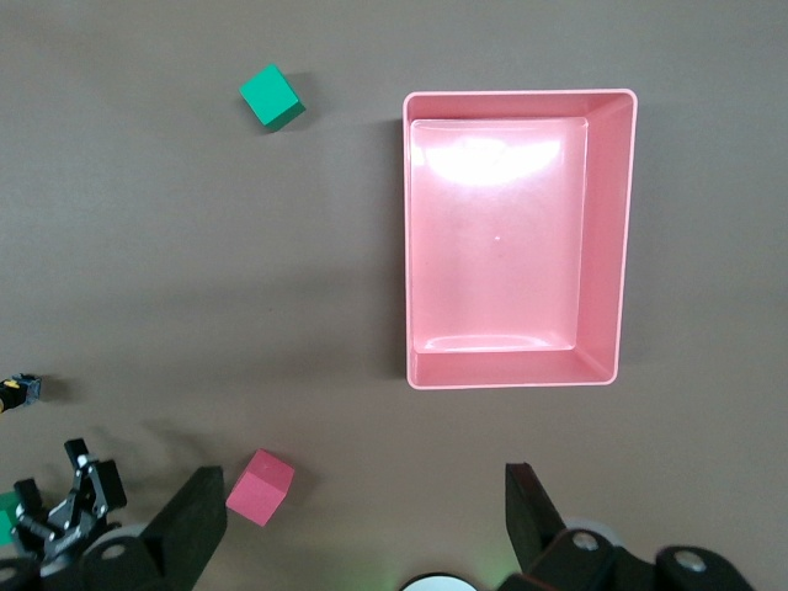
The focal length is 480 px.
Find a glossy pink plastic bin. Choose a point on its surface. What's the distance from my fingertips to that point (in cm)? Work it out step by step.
Where the fingertips would meet: pixel (365, 470), depth ≈ 16.4 cm
Glossy pink plastic bin: pixel (518, 177), depth ≈ 58.9 cm
Ahead = object depth - fingertip depth = 58.9 - 16.4 = 42.5 cm
Right of the fingertips ≈ 16.2 cm
Down from the fingertips ≈ -20.8 cm
Distance = √(ahead² + right² + down²) = √(42.5² + 16.2² + (-20.8)²) = 50.0 cm
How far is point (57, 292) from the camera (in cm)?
62.0
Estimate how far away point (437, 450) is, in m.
0.67
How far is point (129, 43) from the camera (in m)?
0.56
